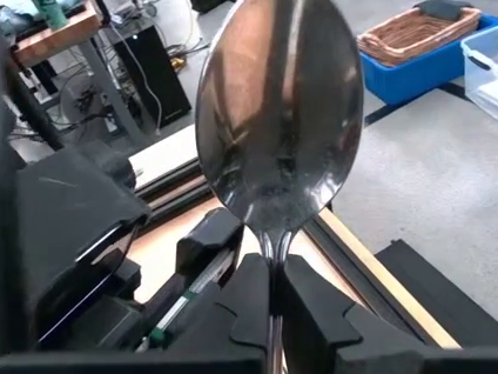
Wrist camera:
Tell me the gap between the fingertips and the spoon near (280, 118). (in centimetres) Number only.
4.4
